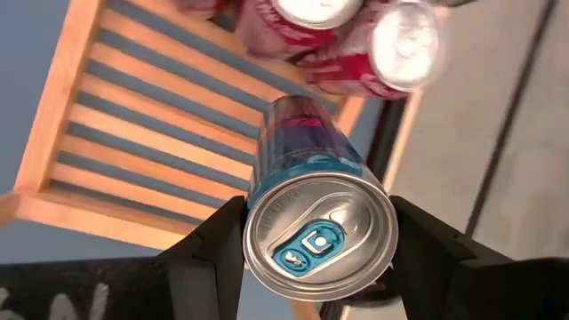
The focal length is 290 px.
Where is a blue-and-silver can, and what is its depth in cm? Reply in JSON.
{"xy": [321, 232], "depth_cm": 9.2}
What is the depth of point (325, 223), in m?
0.091
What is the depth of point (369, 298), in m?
0.319
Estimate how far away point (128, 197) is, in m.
0.264
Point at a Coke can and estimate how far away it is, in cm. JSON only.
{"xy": [382, 60], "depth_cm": 16.8}
